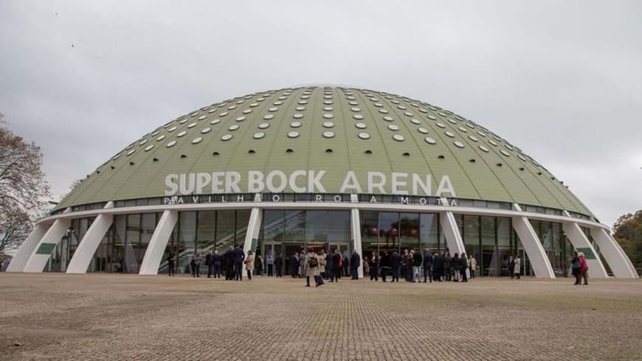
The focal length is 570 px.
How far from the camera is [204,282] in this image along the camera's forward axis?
25.8 m

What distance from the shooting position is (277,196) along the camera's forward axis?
3788cm

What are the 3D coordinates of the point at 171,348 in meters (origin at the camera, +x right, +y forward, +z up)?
(-1.94, 7.35, -2.18)

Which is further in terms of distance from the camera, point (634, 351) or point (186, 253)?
point (186, 253)

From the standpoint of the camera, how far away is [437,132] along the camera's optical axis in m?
46.0

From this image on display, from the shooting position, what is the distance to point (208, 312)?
12.0m

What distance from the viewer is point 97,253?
4191 cm

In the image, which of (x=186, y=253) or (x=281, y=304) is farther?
(x=186, y=253)

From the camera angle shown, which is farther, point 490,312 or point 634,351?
point 490,312

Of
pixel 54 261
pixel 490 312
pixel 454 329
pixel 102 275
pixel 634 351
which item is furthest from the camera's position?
pixel 54 261

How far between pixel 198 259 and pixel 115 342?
27.5m

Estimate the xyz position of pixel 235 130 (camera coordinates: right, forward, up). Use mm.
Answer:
(-6783, 44594, 3930)

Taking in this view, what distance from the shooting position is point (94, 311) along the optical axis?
1173 cm

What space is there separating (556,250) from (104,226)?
33890 millimetres

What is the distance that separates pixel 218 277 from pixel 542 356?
89.8 ft

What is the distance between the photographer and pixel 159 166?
4328 cm

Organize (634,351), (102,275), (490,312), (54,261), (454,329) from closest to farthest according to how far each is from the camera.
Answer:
(634,351) < (454,329) < (490,312) < (102,275) < (54,261)

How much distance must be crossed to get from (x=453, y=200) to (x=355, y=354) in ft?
108

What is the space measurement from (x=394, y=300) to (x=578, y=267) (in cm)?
1578

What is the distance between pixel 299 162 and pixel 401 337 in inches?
1252

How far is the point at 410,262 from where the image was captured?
97.5ft

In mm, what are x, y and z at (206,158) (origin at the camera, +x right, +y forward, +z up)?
(-8425, 41500, 1598)

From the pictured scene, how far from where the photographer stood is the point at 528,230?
3966 centimetres
